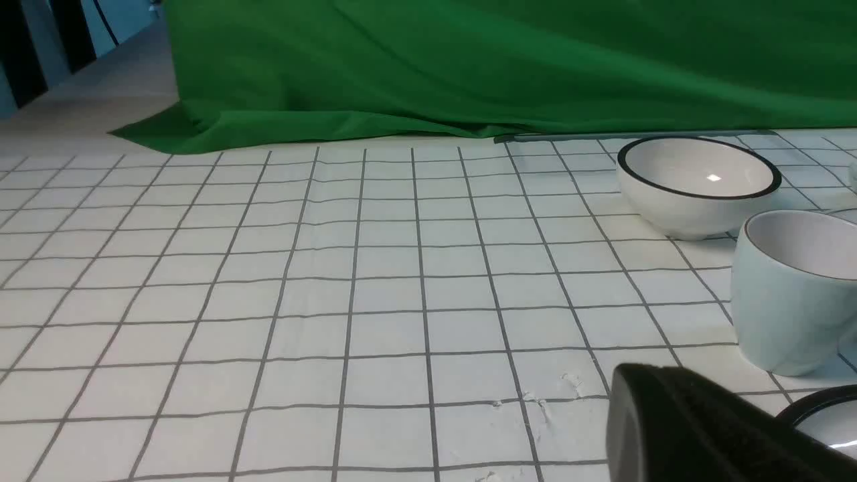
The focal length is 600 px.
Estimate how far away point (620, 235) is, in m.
0.46
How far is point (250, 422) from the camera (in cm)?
31.0
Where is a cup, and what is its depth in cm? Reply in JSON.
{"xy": [793, 295], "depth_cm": 30.0}
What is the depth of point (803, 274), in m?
0.29
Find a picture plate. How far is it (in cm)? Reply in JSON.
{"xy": [824, 414], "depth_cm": 28.7}
